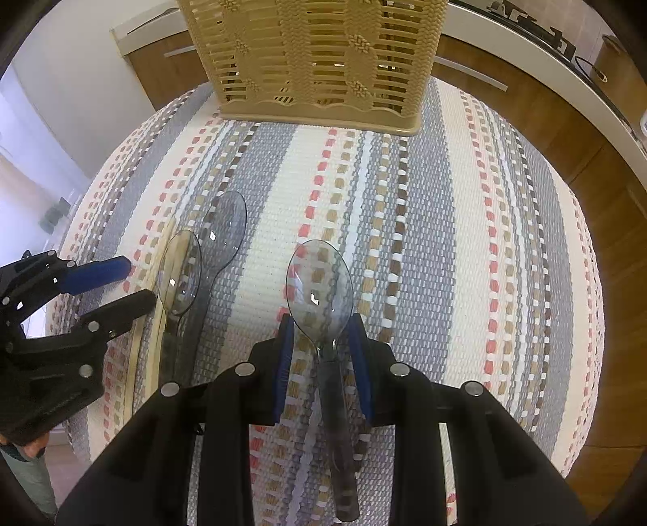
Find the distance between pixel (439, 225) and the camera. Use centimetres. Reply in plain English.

From the viewpoint of this photo, pixel (439, 225) is 14.6 cm away.

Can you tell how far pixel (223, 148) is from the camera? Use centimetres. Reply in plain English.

In this image, the depth of pixel (223, 148) is roughly 18.0 cm.

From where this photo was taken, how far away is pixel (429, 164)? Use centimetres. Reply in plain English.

From the lens, pixel (429, 164) is about 16.3 cm away.

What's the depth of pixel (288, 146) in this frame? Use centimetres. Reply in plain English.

From the lens, pixel (288, 146) is about 17.5 cm away.

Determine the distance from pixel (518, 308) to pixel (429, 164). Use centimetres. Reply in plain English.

The distance separating pixel (518, 308) and pixel (429, 164) is roughly 12.0 cm.

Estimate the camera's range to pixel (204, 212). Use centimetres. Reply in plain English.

Along the camera's viewing axis, pixel (204, 212) is 15.9 cm out.

